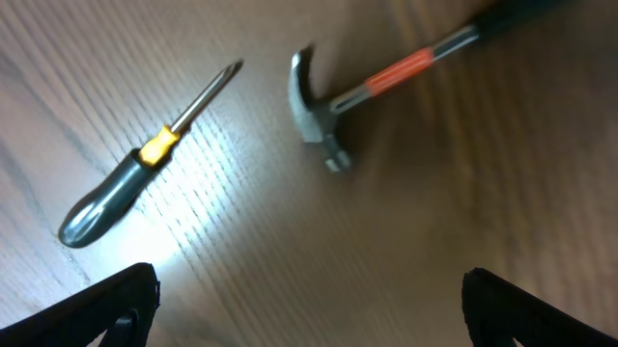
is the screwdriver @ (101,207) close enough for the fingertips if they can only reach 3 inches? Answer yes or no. No
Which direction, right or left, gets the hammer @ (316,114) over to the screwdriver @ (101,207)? left
